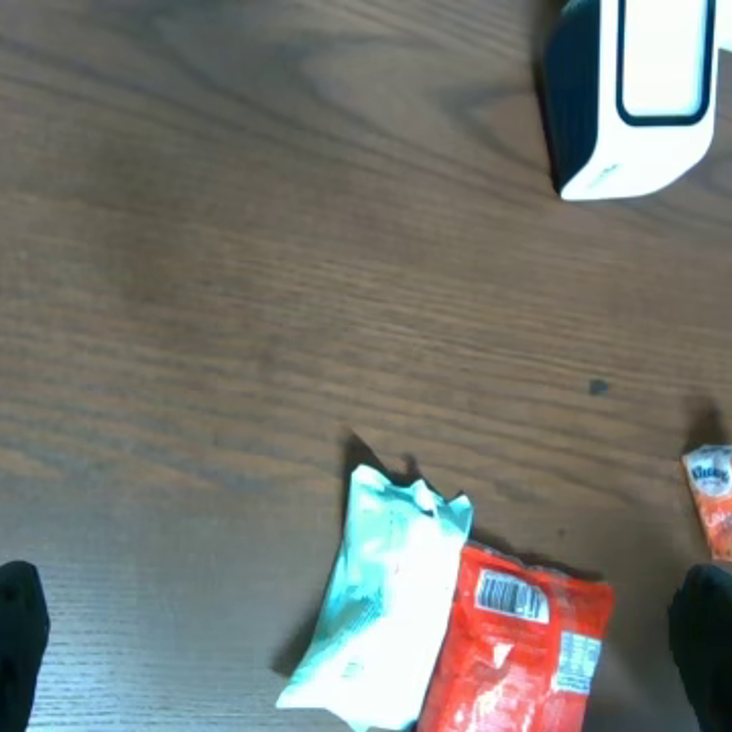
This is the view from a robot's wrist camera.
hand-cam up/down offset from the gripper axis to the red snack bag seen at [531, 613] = down by 21.1cm
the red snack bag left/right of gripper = right
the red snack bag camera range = 36.5cm
